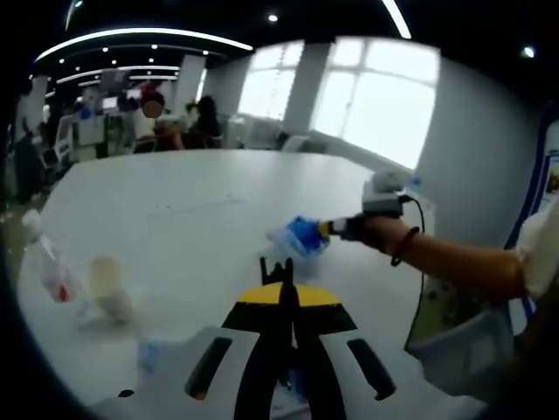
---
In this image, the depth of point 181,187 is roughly 528 millimetres.
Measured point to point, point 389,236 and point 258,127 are 2524 millimetres apart.
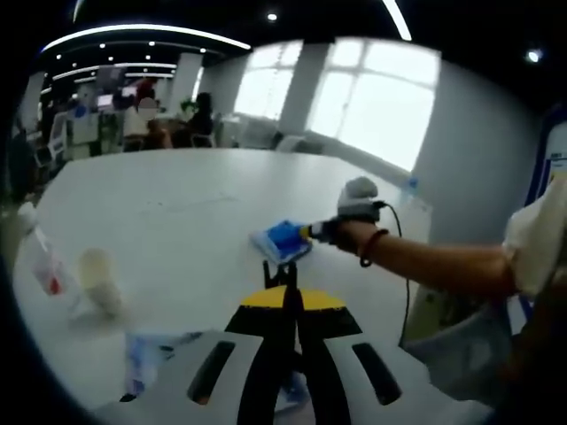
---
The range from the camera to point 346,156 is 2521 millimetres.
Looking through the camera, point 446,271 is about 192 millimetres away.
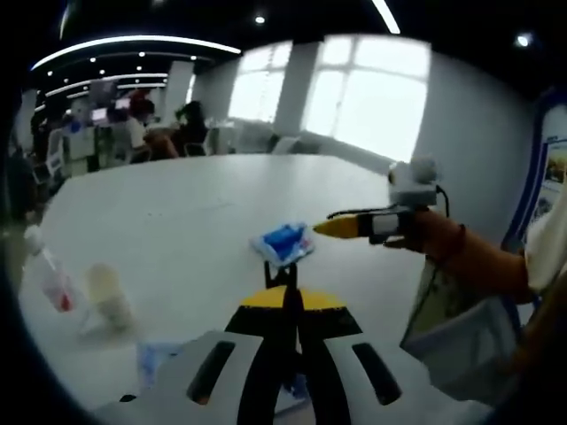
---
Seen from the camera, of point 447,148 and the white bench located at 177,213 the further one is point 447,148.
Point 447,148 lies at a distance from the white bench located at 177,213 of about 2445 millimetres.
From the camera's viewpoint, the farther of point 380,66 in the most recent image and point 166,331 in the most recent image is point 380,66 in the most recent image.
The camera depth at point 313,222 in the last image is 575 millimetres.
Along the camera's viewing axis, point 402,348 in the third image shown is 219 millimetres out.
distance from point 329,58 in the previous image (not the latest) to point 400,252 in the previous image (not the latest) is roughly 3272 millimetres
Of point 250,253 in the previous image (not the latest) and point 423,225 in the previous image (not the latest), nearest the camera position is point 250,253 in the previous image (not the latest).
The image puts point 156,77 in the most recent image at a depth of 3359 millimetres.
